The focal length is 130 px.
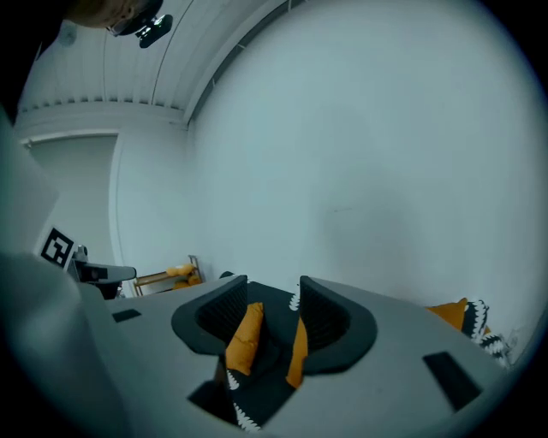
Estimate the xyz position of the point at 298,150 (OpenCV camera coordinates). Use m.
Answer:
(0.088, -0.263, 0.482)

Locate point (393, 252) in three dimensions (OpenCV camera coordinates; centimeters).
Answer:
(34.2, 10.8, 29.5)

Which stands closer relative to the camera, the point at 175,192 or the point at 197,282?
the point at 197,282

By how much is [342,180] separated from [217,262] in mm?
1194

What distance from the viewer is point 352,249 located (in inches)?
14.95

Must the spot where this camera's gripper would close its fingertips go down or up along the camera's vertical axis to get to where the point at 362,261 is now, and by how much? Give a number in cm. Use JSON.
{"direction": "down", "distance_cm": 9.3}

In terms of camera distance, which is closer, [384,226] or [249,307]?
[384,226]

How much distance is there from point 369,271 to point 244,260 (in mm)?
699

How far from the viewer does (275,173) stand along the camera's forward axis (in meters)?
0.573

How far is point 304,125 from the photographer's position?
1.478 ft

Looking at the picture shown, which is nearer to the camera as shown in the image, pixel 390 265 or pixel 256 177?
pixel 390 265

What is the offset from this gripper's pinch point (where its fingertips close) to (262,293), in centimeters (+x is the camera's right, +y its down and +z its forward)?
(-6.8, 37.1, 53.3)

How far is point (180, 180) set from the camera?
1398mm

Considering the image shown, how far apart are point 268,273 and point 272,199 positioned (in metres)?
0.391

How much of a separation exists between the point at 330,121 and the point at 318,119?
52 mm

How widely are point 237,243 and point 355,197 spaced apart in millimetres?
741

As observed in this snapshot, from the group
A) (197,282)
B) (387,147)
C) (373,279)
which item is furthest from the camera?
(197,282)

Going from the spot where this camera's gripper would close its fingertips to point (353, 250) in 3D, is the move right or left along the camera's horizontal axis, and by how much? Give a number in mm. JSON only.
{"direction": "right", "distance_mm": 257}

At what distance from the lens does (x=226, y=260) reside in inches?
38.99

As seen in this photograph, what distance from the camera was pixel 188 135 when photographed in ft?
4.760

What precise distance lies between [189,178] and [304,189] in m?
1.646

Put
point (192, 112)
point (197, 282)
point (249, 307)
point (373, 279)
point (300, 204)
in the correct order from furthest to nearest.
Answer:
point (192, 112), point (197, 282), point (249, 307), point (300, 204), point (373, 279)

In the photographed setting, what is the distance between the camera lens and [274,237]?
61.2 cm

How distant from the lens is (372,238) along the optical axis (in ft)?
1.104

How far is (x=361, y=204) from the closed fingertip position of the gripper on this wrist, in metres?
0.374

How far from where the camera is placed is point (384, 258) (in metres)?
0.312

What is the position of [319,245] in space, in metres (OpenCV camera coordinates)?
(0.161, 0.111, 0.458)
